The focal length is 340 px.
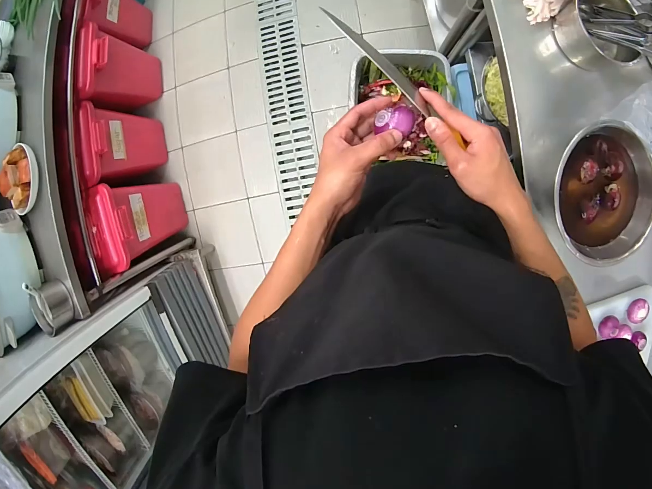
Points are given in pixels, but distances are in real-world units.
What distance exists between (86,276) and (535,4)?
1.413 meters

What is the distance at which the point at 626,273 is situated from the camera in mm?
494

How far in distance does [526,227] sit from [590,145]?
0.905 feet

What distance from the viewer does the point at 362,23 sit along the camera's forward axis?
3.860 feet

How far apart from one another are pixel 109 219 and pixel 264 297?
3.018 feet

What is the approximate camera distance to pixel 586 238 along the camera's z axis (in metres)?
0.448

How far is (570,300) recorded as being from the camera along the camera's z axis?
0.317 m

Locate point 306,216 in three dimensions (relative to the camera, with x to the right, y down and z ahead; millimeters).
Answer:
(-22, -31, 376)

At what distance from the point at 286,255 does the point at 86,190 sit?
102.8cm

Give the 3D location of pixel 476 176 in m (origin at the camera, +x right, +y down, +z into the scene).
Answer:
(0.149, -0.067, 0.308)

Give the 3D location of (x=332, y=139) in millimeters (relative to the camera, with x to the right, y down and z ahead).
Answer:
(6, -119, 374)

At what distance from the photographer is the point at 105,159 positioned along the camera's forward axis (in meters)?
1.029

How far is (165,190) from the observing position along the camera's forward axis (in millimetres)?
1373

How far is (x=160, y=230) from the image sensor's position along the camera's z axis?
1.249 metres

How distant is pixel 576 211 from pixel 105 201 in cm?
130.9

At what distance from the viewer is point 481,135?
305mm

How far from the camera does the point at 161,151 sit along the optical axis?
1436 mm

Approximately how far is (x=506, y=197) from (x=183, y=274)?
1.283 meters
